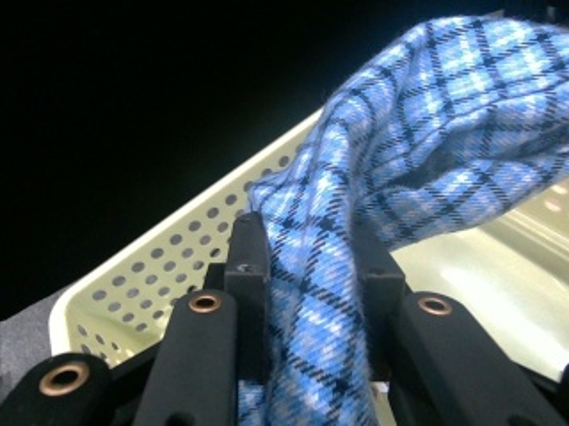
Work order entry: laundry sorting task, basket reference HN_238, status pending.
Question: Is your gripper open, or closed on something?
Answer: Closed on blue plaid fabric

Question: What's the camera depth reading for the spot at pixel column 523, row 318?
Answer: Roughly 23.0 centimeters from the viewpoint.

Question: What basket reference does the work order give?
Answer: The work order gives the basket reference as HN_238.

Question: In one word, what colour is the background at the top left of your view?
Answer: Black

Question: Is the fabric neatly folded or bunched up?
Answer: Bunched up

